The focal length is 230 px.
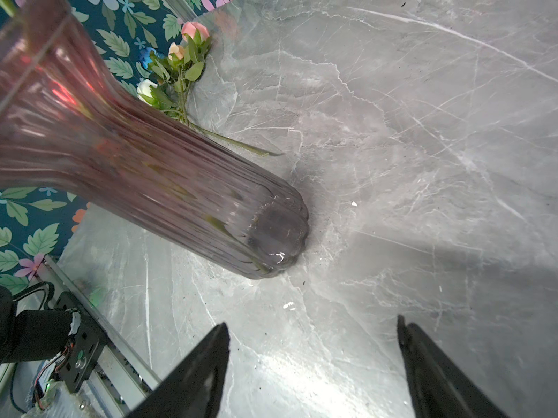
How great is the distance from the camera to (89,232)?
0.570 meters

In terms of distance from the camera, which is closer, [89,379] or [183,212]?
[183,212]

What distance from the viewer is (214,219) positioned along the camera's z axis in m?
0.171

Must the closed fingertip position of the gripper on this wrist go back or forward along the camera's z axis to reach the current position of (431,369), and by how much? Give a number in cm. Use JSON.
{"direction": "back", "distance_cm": 2.8}

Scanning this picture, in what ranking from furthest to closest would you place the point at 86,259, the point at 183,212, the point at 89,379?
the point at 86,259, the point at 89,379, the point at 183,212

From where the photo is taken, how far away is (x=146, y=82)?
0.576 m

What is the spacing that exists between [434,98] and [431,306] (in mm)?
185

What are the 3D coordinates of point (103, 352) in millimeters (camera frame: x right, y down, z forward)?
(-246, 190, 373)

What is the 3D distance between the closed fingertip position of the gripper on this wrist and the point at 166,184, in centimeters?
11.4

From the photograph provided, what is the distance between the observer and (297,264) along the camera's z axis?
241mm

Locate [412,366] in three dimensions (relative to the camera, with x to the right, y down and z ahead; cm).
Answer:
(5.2, 5.7, 8.6)

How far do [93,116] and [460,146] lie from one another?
25.3 cm

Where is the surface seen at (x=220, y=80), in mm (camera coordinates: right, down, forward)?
(-115, -243, 487)

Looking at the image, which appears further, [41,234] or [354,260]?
[41,234]

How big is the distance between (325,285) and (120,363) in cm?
30.8

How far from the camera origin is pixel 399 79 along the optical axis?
247mm

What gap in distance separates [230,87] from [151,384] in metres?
0.437

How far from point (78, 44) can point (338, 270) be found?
211 mm

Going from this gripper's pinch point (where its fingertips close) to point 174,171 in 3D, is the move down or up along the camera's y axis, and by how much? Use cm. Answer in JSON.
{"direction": "up", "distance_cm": 7.0}

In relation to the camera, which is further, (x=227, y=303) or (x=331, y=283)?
(x=227, y=303)

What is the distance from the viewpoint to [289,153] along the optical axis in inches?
11.94

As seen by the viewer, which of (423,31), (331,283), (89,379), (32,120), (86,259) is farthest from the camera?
(86,259)

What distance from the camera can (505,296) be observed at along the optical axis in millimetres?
140

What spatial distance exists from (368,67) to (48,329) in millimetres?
563

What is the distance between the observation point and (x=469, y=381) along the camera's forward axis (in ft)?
0.194

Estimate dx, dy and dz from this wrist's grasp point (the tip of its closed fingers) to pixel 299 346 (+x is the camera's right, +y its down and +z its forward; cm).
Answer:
(0.6, 6.6, 11.6)

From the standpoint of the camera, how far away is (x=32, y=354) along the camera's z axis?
1.245 ft
